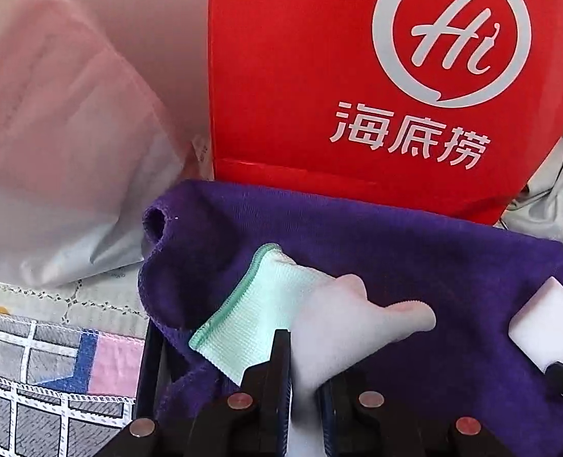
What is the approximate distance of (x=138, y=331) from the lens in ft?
0.536

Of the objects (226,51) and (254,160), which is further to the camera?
(254,160)

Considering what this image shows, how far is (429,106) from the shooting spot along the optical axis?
14.3 centimetres

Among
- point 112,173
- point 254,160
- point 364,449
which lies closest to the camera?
point 364,449

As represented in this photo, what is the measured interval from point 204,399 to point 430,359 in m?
0.134

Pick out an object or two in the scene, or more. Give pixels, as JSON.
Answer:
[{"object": "white-and-mint knit glove", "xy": [307, 313]}]

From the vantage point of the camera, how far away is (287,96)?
149mm

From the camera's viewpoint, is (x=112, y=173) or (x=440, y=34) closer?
(x=440, y=34)

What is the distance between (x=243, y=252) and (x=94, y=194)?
96 mm

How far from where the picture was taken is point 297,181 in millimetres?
193

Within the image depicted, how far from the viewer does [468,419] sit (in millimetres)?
58

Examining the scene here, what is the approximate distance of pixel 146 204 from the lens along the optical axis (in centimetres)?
17.2

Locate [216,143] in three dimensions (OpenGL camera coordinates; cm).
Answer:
(-3.8, 5.0, -17.6)

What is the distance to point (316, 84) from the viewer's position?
142 mm

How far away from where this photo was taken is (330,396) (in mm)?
78

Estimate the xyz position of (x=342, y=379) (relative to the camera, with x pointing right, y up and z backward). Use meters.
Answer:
(0.018, -0.045, -0.085)

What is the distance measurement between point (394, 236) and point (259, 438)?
167 millimetres

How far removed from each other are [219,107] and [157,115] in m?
0.038
